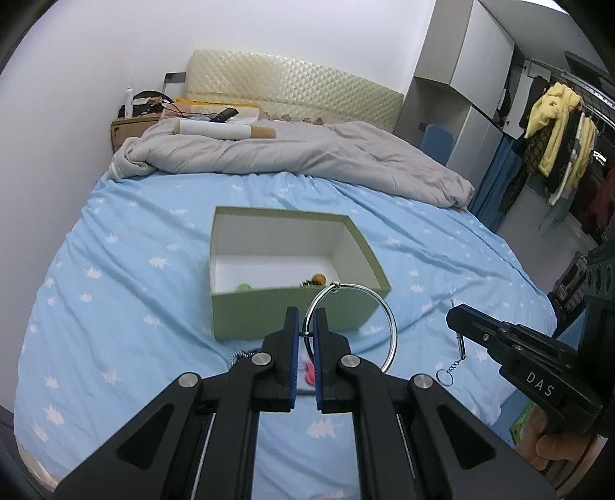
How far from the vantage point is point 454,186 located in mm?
982

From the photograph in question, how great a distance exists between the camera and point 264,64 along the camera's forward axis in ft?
4.120

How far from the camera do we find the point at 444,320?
42.3 centimetres

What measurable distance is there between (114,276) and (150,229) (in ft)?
0.462

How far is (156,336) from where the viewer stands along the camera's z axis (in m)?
0.272

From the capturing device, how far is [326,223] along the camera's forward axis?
0.427 meters

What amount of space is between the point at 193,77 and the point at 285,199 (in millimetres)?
1422

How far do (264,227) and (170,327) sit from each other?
0.225 m

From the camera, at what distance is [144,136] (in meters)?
0.589

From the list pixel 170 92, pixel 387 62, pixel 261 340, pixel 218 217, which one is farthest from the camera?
pixel 387 62

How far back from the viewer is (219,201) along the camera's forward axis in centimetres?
55.3

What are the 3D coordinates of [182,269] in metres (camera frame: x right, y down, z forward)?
(-0.212, 0.028, 0.371)

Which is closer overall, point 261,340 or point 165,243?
point 261,340

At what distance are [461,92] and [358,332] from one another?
1.977 meters

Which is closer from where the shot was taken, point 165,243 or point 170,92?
point 165,243

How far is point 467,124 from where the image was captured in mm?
1421

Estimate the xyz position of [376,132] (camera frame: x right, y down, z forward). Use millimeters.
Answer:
(432, -720, 1228)

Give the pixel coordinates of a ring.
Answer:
(384, 312)
